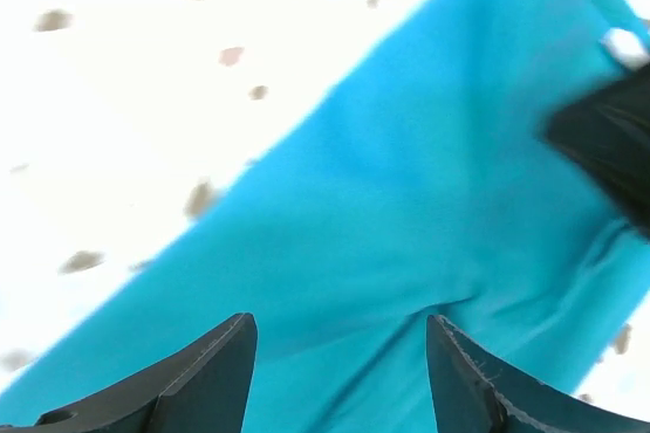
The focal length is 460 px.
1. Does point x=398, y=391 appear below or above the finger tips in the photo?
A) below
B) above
A)
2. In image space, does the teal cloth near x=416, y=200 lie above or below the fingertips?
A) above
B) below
A)
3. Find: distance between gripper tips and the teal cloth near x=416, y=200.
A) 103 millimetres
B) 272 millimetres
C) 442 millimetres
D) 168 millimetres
A)
